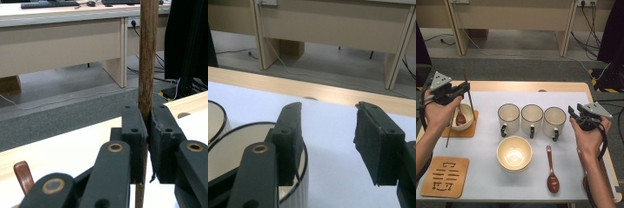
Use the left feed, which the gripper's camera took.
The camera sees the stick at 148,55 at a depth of 85 mm.
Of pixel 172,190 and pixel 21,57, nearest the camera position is pixel 172,190.
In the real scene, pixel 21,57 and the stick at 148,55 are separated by 1523 mm, point to point.
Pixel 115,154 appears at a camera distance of 66 mm.
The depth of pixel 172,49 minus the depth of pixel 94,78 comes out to -604 mm.
